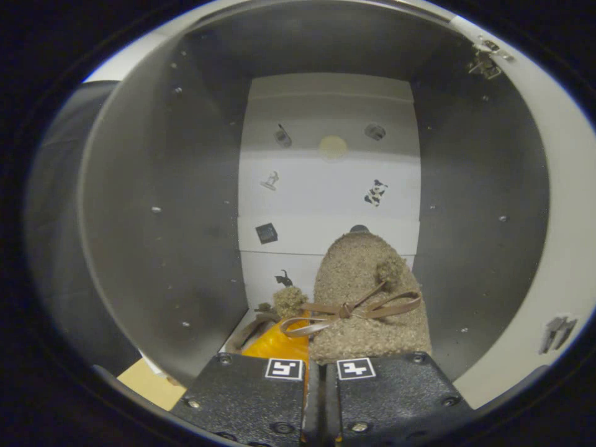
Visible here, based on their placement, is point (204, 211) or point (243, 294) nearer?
point (204, 211)

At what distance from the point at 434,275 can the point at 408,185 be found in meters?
0.193

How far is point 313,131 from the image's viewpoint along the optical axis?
33.6cm

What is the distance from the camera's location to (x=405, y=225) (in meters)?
0.336

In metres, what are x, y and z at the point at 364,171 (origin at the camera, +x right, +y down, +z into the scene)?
(0.117, -0.108, 0.335)

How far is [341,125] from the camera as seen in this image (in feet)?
1.072

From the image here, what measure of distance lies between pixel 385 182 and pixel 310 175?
13.7 centimetres

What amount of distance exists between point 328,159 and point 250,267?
0.932 ft

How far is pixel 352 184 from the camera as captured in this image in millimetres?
342

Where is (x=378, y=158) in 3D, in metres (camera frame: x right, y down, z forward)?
(0.144, -0.137, 0.327)

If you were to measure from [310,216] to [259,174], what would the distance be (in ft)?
0.435

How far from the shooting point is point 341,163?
33.9 centimetres

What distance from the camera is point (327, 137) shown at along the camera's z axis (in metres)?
0.334

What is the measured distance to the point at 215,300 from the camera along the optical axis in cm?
28.2

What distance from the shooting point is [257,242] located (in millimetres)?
378

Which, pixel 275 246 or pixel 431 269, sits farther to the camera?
pixel 275 246

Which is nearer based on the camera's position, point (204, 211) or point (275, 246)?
point (204, 211)

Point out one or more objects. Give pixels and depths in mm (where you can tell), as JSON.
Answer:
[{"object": "small pompom", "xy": [390, 271]}, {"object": "white back panel", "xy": [327, 186], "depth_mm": 349}, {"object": "open shoe cabinet", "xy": [162, 205], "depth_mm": 185}, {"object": "brown ribbon bow", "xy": [349, 309]}, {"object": "hinge", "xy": [485, 62]}]
